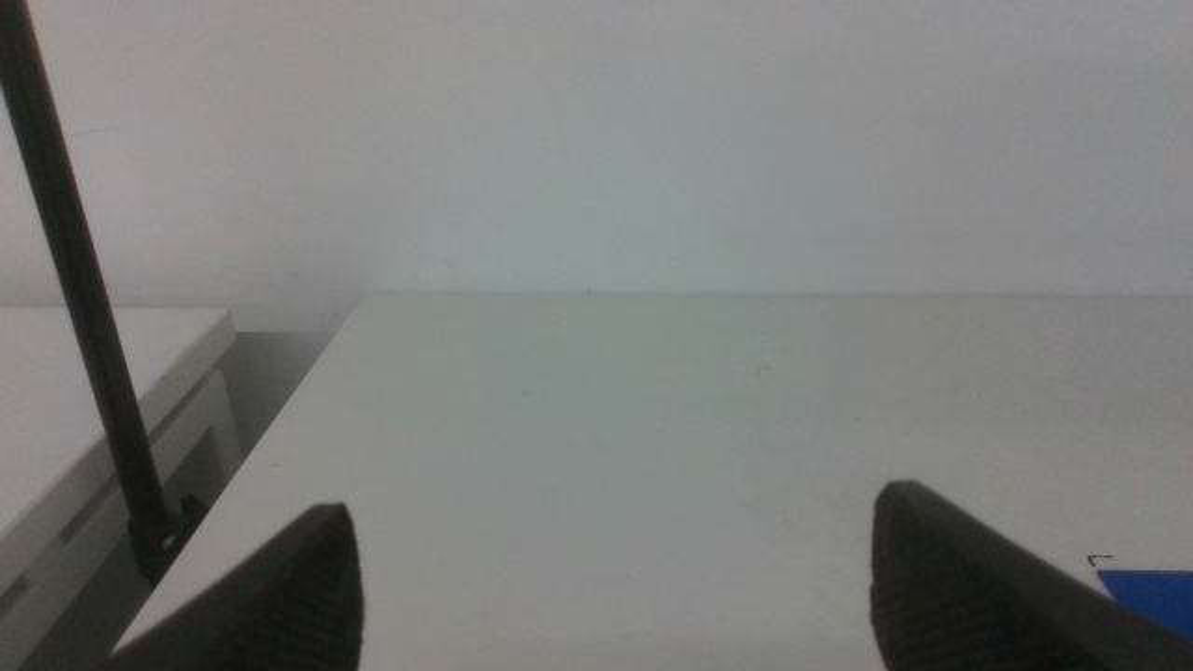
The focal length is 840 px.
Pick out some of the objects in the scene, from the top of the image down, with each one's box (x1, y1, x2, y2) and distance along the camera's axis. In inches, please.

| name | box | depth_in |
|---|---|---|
| black metal pole | [0, 0, 170, 527] | 14.5 |
| white table | [125, 294, 1193, 671] | 16.4 |
| white table | [0, 308, 242, 669] | 16.9 |

